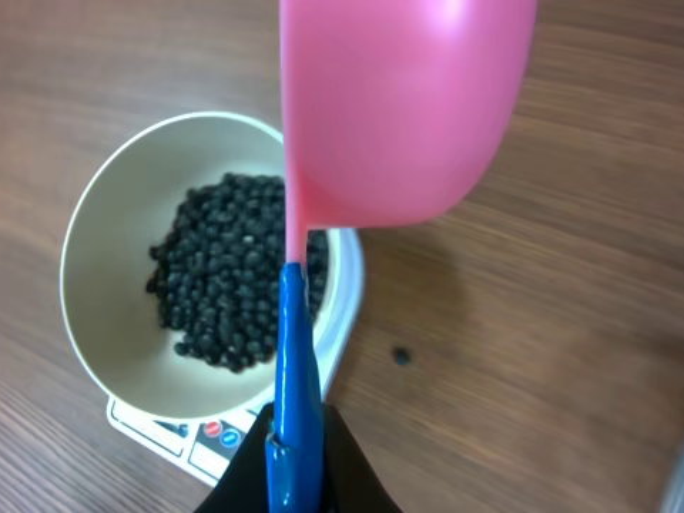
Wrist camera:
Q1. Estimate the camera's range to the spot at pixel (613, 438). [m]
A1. 0.276 meters

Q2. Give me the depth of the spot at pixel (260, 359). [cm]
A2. 28.3 centimeters

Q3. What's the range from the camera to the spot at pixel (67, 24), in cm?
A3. 43.4 centimeters

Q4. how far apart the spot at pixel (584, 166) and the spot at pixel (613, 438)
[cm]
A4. 16.3 centimeters

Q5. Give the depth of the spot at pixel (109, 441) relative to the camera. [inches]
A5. 13.7 inches

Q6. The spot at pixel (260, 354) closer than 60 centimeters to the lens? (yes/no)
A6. yes

